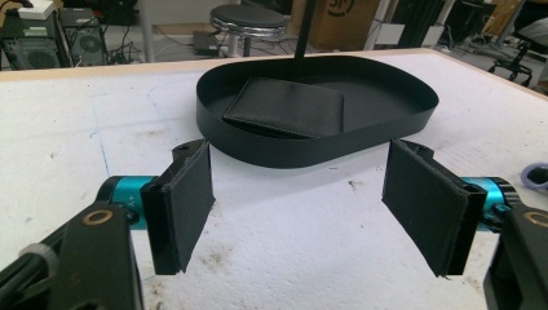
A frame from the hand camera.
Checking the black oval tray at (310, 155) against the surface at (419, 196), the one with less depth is the surface at (419, 196).
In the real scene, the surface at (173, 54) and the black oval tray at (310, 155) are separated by 207.4 cm, point to point.
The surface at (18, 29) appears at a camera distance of 106.5 cm.
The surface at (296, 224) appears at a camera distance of 19.6 cm.
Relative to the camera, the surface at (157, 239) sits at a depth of 7.4 cm.
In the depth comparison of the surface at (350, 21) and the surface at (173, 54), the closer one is the surface at (173, 54).
